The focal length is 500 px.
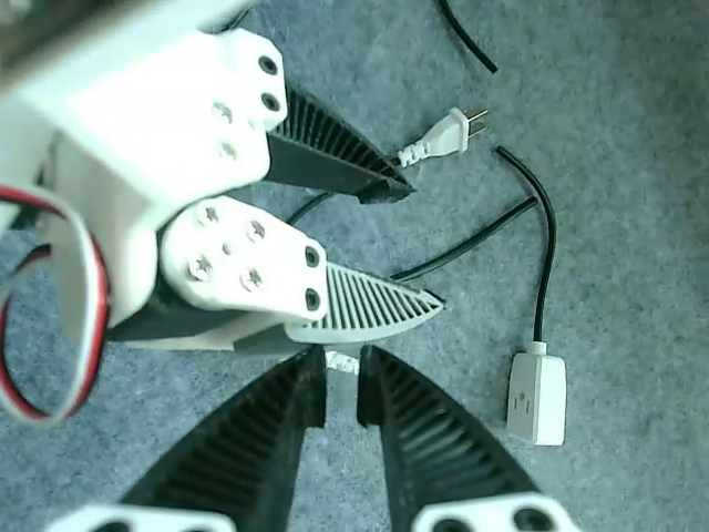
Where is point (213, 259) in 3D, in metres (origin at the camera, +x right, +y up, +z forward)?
(-0.030, 0.001, 0.097)

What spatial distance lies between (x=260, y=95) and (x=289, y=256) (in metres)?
0.038

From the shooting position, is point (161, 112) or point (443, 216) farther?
point (443, 216)

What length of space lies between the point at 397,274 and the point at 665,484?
10.18 inches

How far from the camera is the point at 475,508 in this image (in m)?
0.077

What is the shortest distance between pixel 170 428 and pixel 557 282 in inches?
9.24

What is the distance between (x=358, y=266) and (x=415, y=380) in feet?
0.513

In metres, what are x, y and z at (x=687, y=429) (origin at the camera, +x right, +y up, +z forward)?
(0.228, -0.116, 0.357)

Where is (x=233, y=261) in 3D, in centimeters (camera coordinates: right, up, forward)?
(-2.7, 0.1, 10.0)

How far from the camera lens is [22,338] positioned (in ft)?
0.714

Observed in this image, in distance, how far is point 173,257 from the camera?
93 millimetres

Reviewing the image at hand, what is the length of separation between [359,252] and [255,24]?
0.122 meters

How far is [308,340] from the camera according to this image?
0.397 feet

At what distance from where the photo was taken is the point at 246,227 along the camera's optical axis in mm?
104

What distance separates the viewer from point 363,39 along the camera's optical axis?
0.260 meters

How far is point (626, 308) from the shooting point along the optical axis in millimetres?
332

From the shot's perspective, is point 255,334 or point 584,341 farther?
point 584,341

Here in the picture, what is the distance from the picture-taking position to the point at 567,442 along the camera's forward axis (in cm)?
32.3

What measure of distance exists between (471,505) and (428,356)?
0.208 m

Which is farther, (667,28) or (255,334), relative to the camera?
(667,28)

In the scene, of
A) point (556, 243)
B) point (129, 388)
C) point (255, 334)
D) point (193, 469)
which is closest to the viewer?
point (193, 469)

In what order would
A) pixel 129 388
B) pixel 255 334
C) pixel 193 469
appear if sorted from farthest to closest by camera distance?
pixel 129 388, pixel 255 334, pixel 193 469

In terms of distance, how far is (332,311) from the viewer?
0.125 meters
